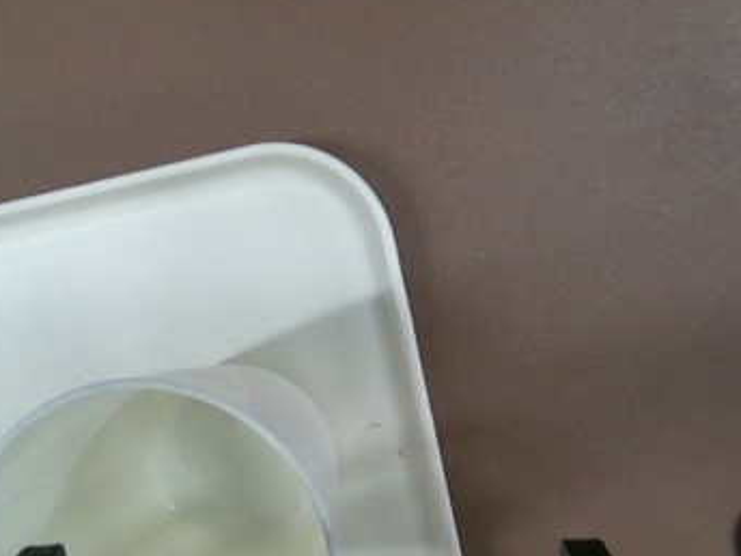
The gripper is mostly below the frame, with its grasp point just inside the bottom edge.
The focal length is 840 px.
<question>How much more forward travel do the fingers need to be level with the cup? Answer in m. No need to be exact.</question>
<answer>0.08 metres</answer>
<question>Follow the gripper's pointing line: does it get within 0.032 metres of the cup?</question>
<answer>no</answer>
